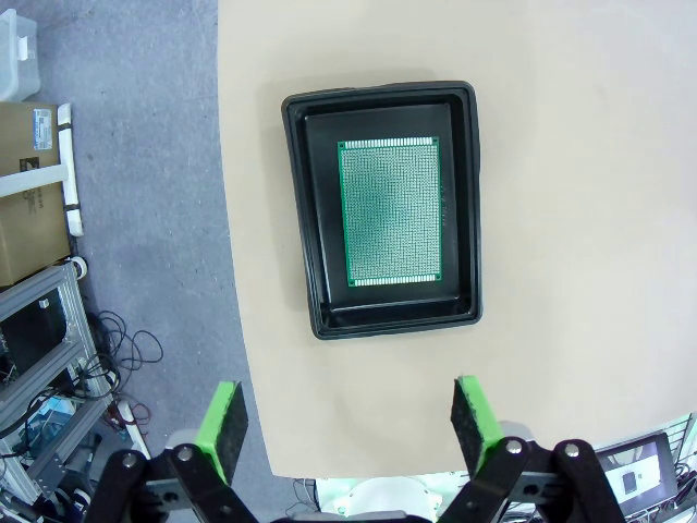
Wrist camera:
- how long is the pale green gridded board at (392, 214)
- 11.9 cm
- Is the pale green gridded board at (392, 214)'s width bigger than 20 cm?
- No
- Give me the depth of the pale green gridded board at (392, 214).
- 31.1 cm
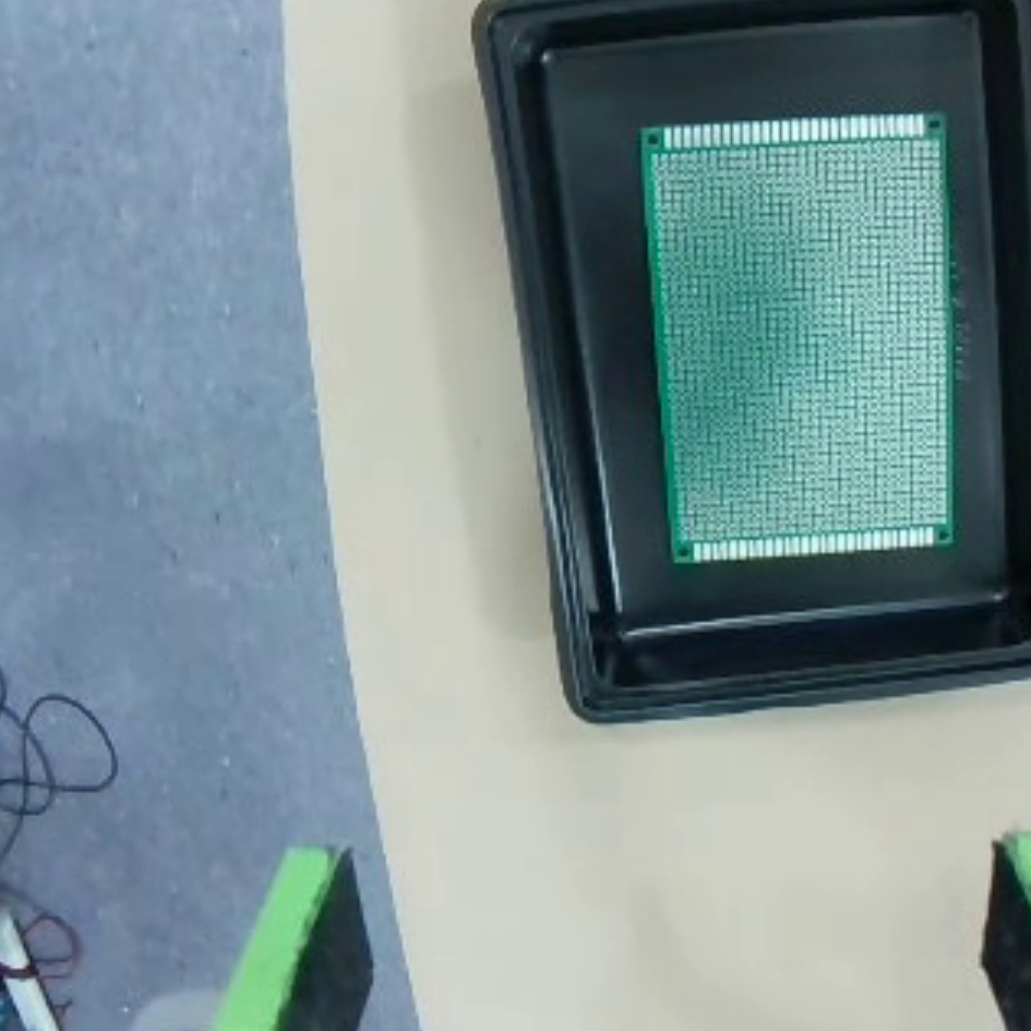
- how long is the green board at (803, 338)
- 11.9 cm
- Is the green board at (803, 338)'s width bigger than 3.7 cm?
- Yes
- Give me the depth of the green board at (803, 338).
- 31.1 cm
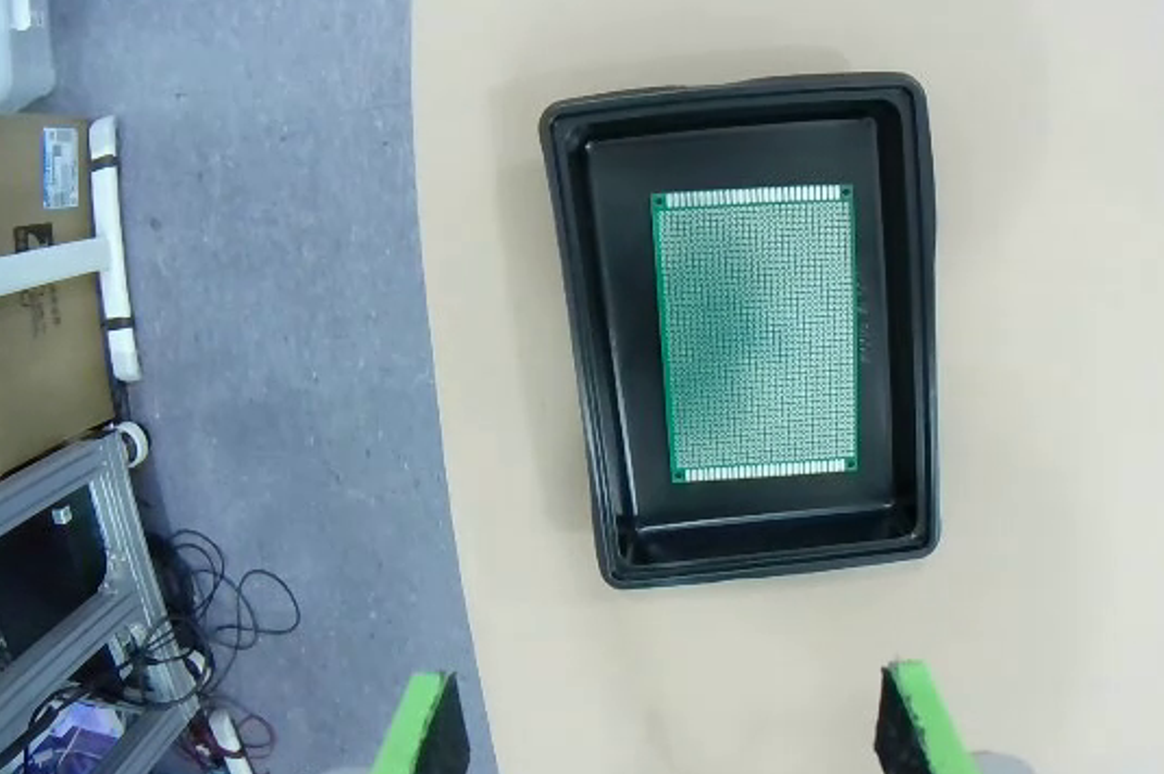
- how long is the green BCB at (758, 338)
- 11.9 cm
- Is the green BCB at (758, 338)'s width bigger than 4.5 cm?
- Yes
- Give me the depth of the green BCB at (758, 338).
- 31.2 cm
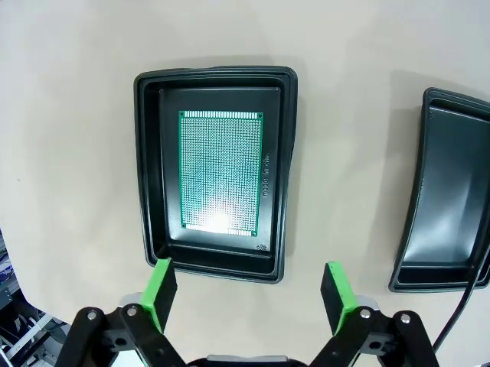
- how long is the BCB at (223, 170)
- 11.9 cm
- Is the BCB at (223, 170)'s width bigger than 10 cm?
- No
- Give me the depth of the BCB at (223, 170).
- 25.5 cm
